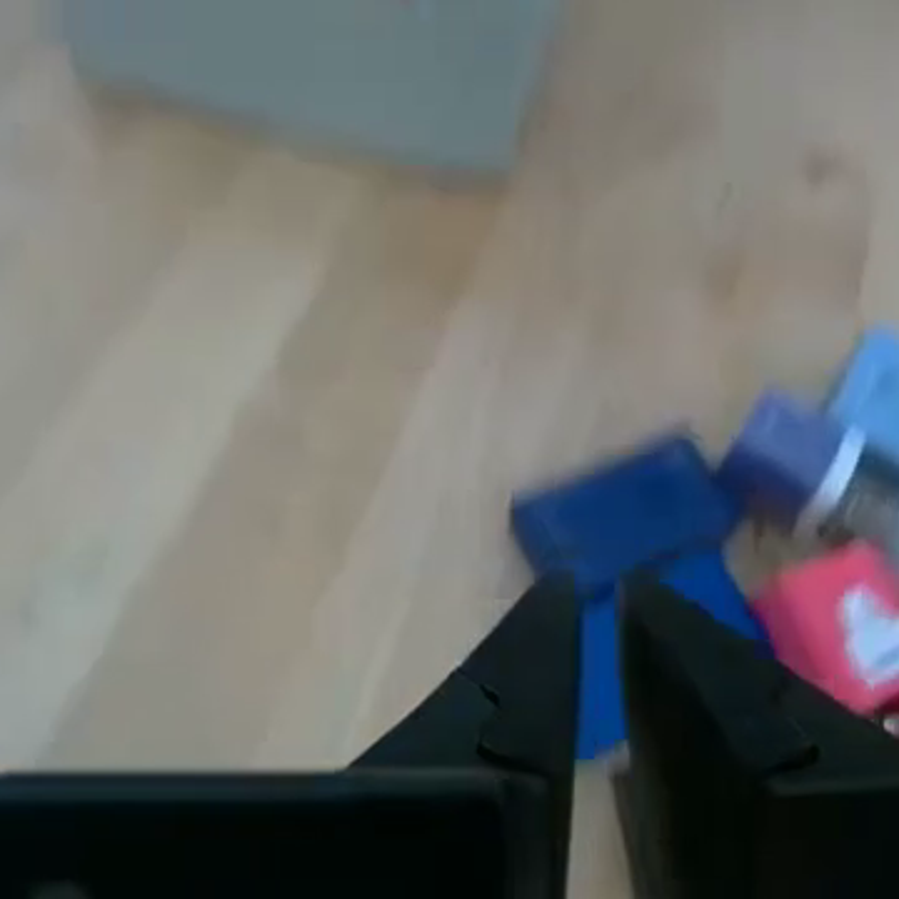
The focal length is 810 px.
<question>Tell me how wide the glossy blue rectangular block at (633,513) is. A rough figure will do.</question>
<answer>That'd be about 3 cm.</answer>
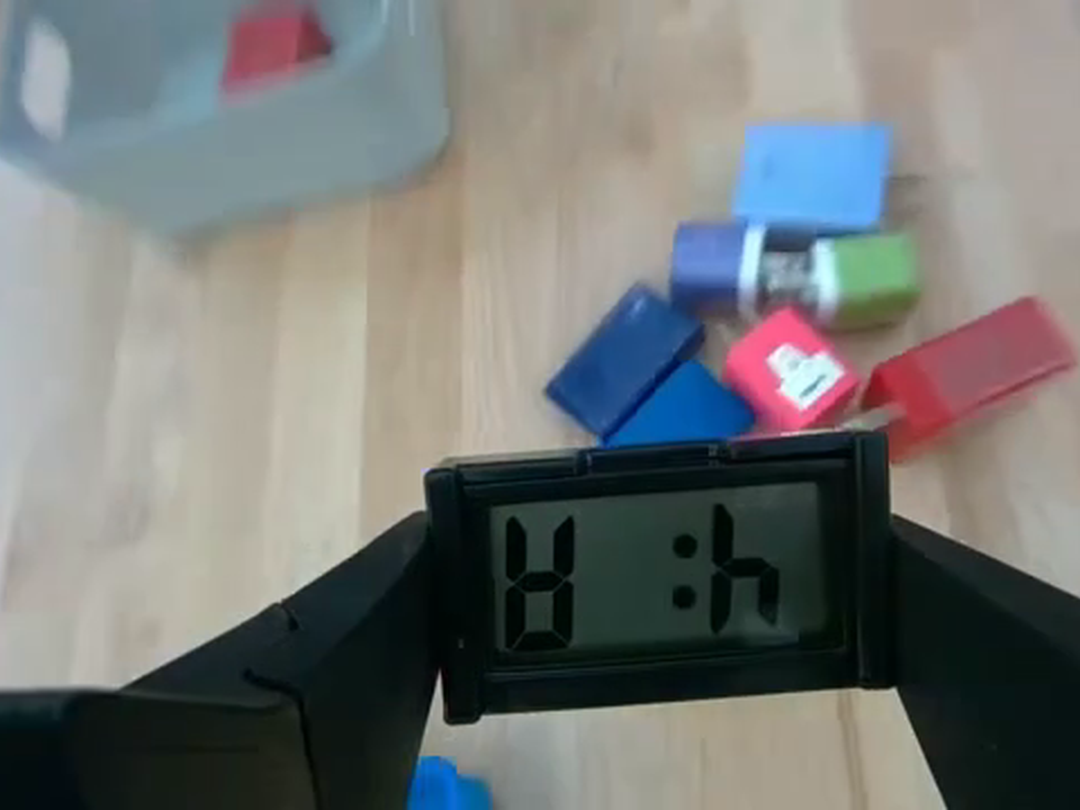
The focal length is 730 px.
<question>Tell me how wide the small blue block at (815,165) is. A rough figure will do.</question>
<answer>That'd be about 5 cm.</answer>
